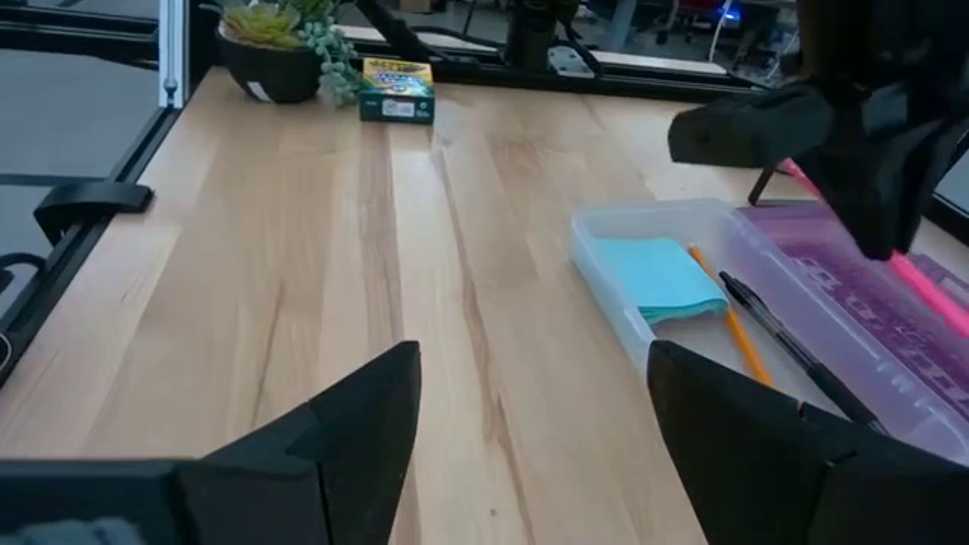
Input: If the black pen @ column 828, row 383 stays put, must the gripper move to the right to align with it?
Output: yes
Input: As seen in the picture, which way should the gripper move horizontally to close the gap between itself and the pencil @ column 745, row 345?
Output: right
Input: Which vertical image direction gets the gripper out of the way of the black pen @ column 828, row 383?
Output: up
